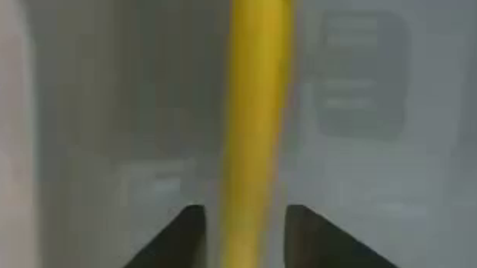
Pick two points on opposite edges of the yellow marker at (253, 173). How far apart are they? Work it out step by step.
True span ≈ 1.3 cm
Endpoints: (224, 172), (274, 175)
Span in pixels = √((274 - 224)² + (175 - 172)²) = 50 px
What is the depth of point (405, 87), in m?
0.127
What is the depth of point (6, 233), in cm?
14.0
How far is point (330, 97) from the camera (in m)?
0.128
